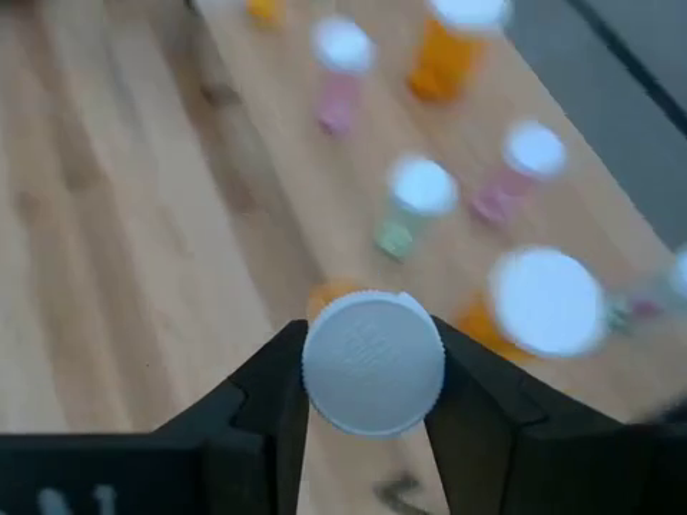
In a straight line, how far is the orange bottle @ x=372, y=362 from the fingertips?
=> I'd put it at 0.025 meters.
